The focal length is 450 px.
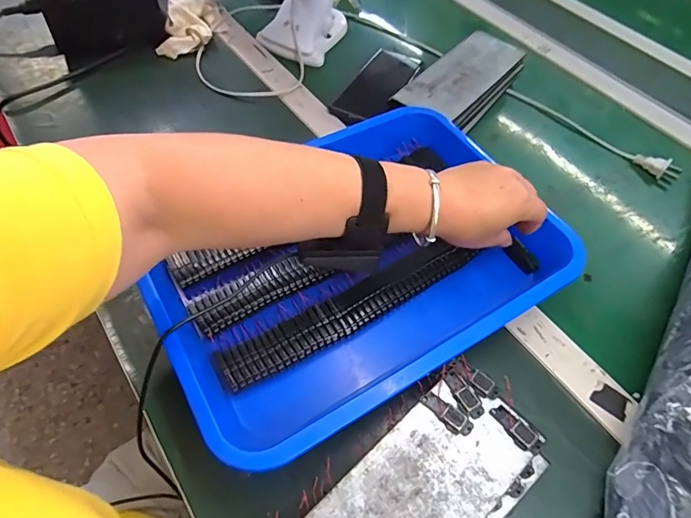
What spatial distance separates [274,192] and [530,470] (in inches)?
10.58

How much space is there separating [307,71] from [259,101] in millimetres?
100

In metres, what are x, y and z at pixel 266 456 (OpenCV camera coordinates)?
(-0.053, 0.132, 0.299)

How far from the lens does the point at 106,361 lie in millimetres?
1177

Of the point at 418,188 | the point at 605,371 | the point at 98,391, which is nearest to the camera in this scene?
the point at 418,188

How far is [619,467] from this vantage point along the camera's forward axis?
330 mm

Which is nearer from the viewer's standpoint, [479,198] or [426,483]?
[426,483]

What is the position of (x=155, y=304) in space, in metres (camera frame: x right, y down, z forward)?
(-0.152, 0.036, 0.359)

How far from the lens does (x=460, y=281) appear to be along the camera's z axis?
1.426 ft

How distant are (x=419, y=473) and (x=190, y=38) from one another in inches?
24.52

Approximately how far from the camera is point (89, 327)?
1211mm

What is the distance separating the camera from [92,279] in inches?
8.90

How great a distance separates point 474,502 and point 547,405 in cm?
11.9

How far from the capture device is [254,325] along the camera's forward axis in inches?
15.56

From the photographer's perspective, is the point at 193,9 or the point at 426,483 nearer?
the point at 426,483

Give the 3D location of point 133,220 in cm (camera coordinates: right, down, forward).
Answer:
(-12.1, -2.2, 25.6)

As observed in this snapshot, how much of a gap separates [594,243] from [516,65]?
28.0 centimetres

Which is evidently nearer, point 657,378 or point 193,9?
point 657,378

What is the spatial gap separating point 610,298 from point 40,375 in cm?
132.1

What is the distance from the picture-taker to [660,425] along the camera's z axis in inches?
12.93

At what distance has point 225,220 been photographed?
289mm

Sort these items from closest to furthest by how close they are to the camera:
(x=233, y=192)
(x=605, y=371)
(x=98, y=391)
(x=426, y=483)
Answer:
(x=233, y=192), (x=426, y=483), (x=605, y=371), (x=98, y=391)

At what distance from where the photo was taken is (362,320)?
1.288 feet
